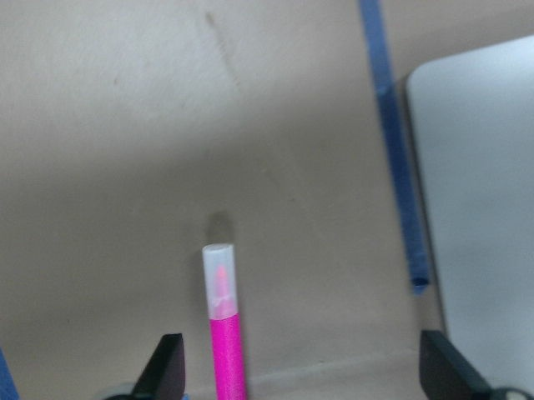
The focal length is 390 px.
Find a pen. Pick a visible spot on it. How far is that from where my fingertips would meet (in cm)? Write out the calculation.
Where the fingertips would meet: pixel (299, 340), depth ≈ 16.0 cm
Pen: pixel (226, 333), depth ≈ 20.1 cm
Ahead = object depth - fingertip depth = 20.1 - 16.0 = 4.1 cm
Right of the fingertips ≈ -3.5 cm
Down from the fingertips ≈ 1.1 cm
Total distance = √(ahead² + right² + down²) = √(4.1² + (-3.5)² + 1.1²) = 5.5 cm
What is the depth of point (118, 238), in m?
0.207
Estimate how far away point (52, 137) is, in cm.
20.1
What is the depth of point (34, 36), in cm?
19.4
